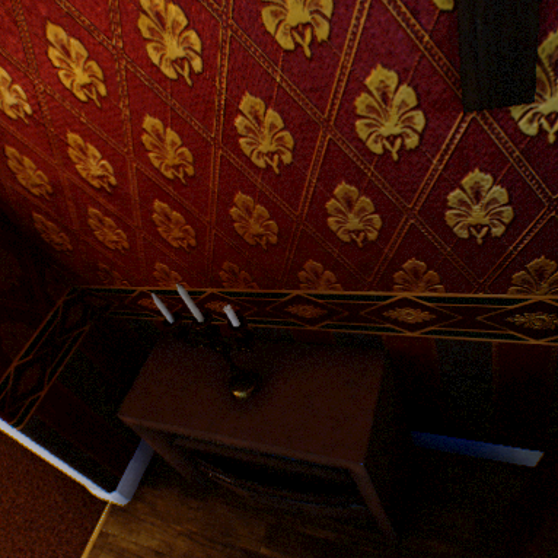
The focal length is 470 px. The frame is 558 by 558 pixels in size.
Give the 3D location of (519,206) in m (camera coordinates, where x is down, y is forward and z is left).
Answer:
(-0.19, 1.31, -0.64)

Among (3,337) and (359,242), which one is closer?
(359,242)

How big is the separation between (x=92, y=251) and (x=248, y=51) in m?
1.29

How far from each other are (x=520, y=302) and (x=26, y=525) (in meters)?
3.21

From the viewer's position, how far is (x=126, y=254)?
2.05 m

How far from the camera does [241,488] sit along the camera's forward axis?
95.7 inches

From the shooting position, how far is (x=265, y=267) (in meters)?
1.83

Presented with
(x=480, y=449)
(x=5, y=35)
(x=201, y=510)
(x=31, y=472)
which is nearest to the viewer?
(x=5, y=35)

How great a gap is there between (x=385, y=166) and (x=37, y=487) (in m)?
3.22

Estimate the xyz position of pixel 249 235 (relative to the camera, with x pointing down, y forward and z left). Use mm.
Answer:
(-159, 1714, 113)

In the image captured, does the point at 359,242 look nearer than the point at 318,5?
No

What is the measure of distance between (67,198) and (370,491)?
1702mm

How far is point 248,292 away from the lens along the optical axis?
6.51ft

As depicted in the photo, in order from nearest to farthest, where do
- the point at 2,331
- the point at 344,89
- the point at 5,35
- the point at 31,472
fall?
the point at 344,89
the point at 5,35
the point at 2,331
the point at 31,472

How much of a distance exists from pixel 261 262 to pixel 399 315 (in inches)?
22.1

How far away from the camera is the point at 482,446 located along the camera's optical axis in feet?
7.68

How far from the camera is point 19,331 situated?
217cm

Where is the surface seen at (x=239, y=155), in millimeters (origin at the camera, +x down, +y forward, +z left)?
(-384, 1453, 127)

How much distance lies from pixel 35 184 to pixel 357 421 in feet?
5.27

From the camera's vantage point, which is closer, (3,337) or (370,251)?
(370,251)

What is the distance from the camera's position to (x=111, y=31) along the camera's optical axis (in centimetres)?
126

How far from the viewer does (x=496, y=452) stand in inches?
92.2

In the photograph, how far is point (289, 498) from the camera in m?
2.21
